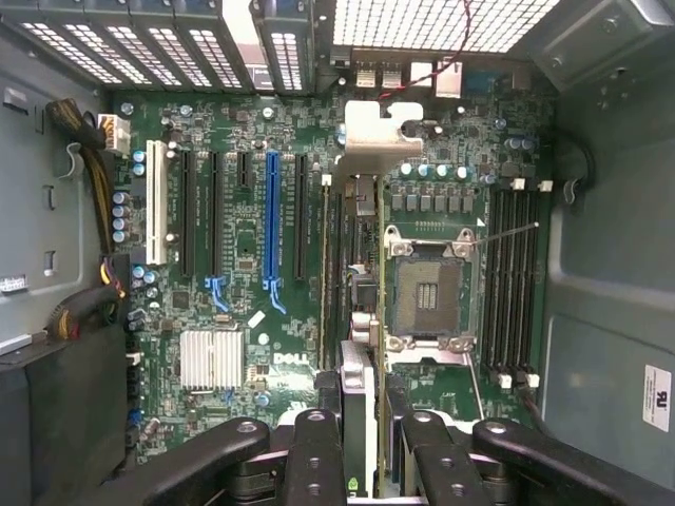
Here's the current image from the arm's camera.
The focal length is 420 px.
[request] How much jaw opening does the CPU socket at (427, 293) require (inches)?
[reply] It's about 1.9 inches across.
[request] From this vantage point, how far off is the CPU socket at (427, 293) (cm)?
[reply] It's about 30.9 centimetres away.
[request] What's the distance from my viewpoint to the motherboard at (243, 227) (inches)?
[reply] About 11.9 inches.
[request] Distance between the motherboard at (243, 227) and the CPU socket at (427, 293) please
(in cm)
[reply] roughly 14.4 centimetres
